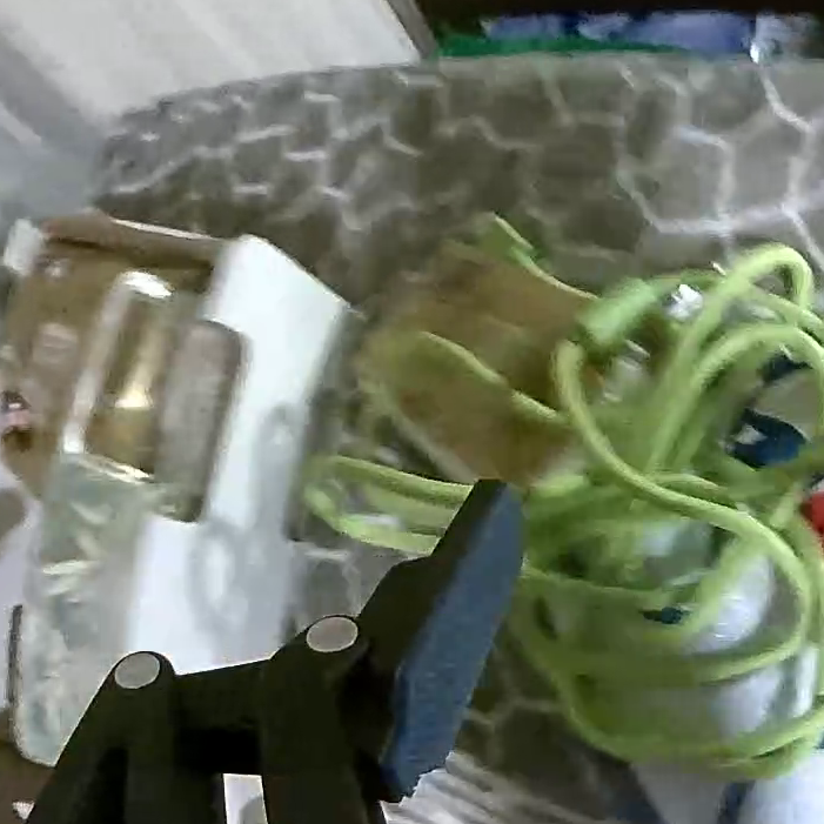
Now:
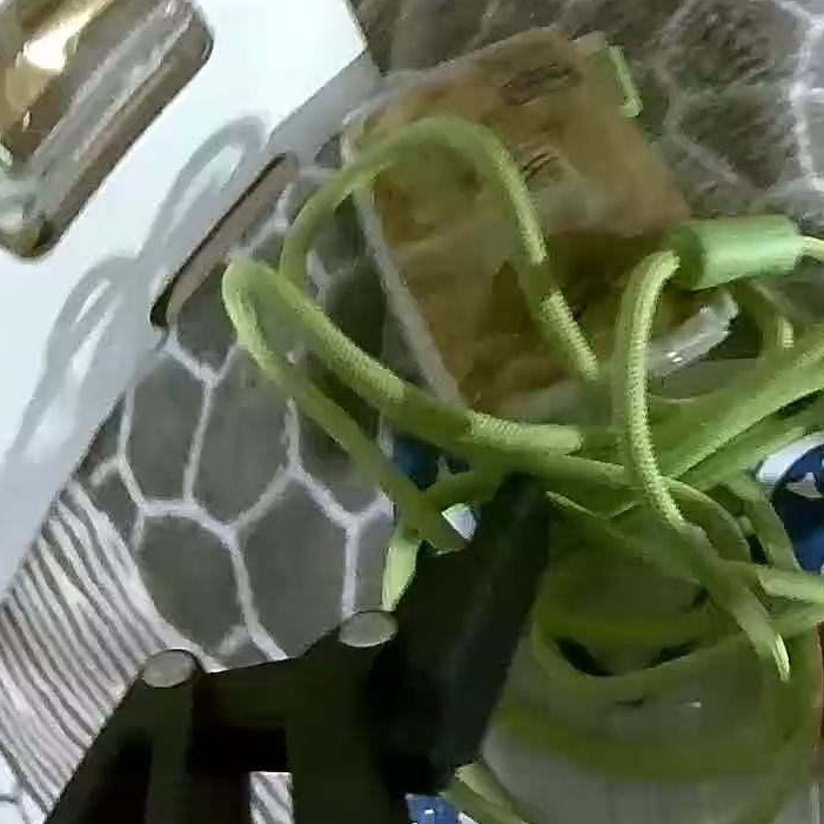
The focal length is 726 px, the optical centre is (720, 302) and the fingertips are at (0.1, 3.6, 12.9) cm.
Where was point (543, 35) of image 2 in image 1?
[448, 249]
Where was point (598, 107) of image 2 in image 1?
[502, 279]
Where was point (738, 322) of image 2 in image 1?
[649, 353]
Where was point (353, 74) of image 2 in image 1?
[341, 319]
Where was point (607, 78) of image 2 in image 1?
[500, 247]
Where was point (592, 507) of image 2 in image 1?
[615, 516]
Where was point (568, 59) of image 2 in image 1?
[470, 257]
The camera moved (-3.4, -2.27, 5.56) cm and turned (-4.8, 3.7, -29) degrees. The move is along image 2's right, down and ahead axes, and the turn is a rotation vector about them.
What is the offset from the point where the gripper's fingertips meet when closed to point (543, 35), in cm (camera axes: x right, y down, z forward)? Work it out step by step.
Match in image 1: (448, 249)
Lens distortion: large, but it has little effect on this depth
With the camera's turn undone = (448, 249) rotated by (4.8, -3.7, 29) degrees = (468, 45)
Parallax in x = 468 - 543 = -75 px
Pixels from centre = 468 - 720 = -252 px
Depth = (focal length · move right - pixels from centre · move ahead) / parallax = (726 · (-3.4) - (-252) · 5.56) / (-75) = (-2468.4 - (-1401.12)) / (-75) = -1067.28 / (-75) = 14.2 cm
Right of the camera ≈ -3.7 cm
Down from the camera ≈ -5.6 cm
Offset = (right, down, depth) - fingertips = (-3.7, -5.6, 14.2) - (0.1, 3.6, 12.9) = (-3.8, -9.2, 1.3) cm
Would the fingertips close on that exact spot? no
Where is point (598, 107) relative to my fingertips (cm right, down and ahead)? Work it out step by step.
Match in image 1: (502, 279)
Lens distortion: small
With the camera's turn undone = (502, 279) rotated by (4.8, -3.7, 29) degrees = (504, 101)
Parallax in x = 504 - 598 = -94 px
Pixels from centre = 504 - 720 = -216 px
Depth = (focal length · move right - pixels from centre · move ahead) / parallax = (726 · (-3.4) - (-216) · 5.56) / (-94) = (-2468.4 - (-1200.96)) / (-94) = -1267.44 / (-94) = 13.5 cm
Right of the camera ≈ -2.3 cm
Down from the camera ≈ -3.8 cm
Offset = (right, down, depth) - fingertips = (-2.3, -3.8, 13.5) - (0.1, 3.6, 12.9) = (-2.4, -7.4, 0.6) cm
Would the fingertips close on that exact spot? no
